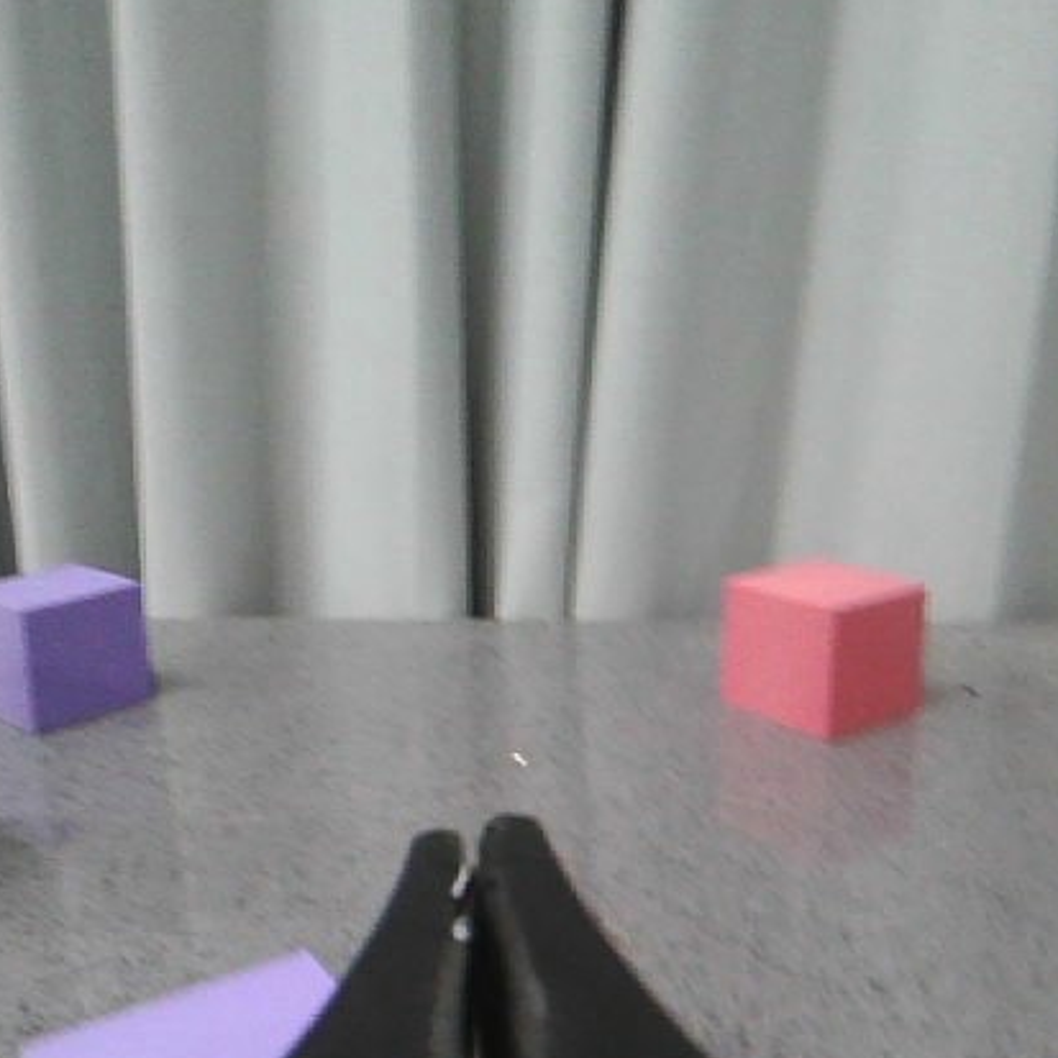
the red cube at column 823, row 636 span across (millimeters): 84
